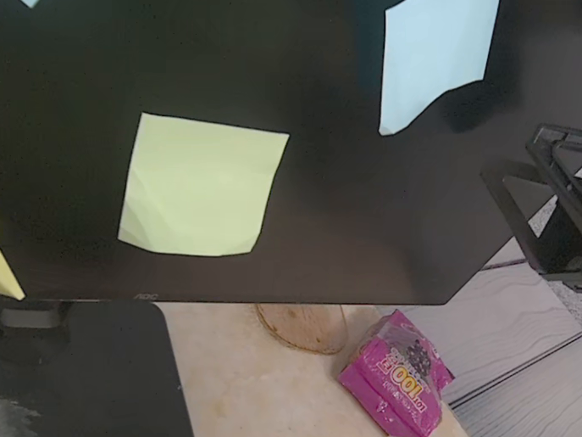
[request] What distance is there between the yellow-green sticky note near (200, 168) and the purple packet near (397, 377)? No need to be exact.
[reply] around 44 cm
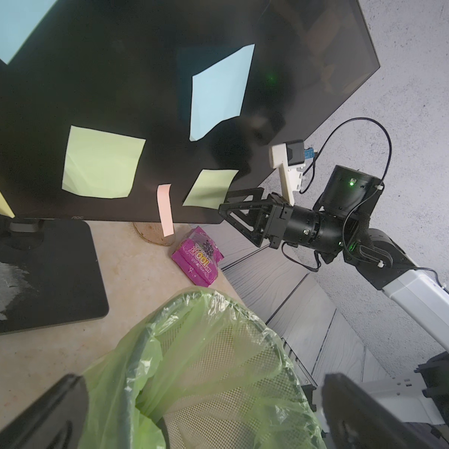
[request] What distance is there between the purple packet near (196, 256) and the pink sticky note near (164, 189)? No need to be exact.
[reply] around 33 cm
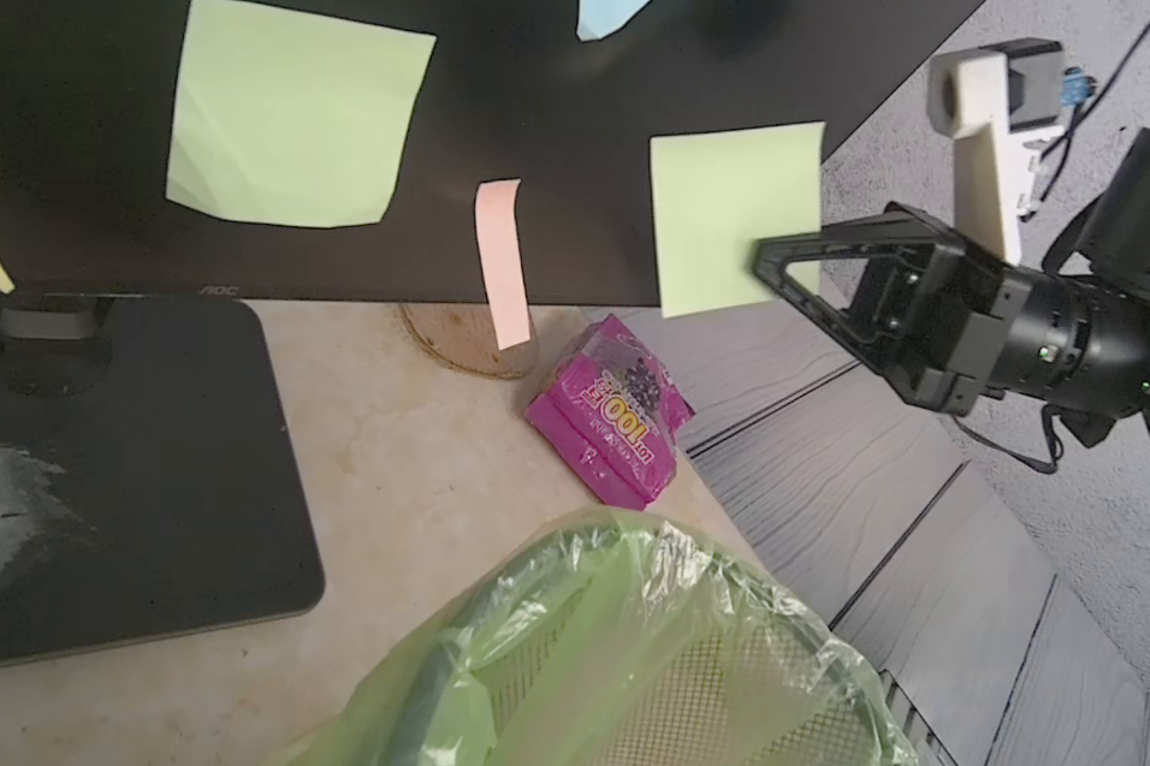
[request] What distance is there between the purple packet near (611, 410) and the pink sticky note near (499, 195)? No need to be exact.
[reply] around 33 cm
